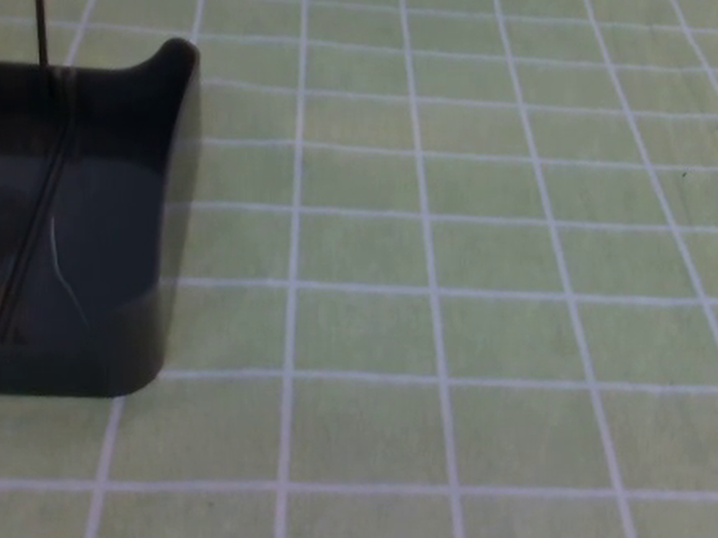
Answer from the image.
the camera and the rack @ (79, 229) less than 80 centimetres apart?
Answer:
Yes
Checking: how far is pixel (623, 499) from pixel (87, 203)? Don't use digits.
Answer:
Twenty-two centimetres
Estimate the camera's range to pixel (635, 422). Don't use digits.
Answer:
Thirty-three centimetres
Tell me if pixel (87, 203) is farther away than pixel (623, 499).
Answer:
Yes
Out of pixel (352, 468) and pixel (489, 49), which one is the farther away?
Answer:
Pixel (489, 49)
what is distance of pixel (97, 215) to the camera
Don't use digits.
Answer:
Thirty-seven centimetres
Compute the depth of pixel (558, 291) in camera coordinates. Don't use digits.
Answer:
Thirty-seven centimetres
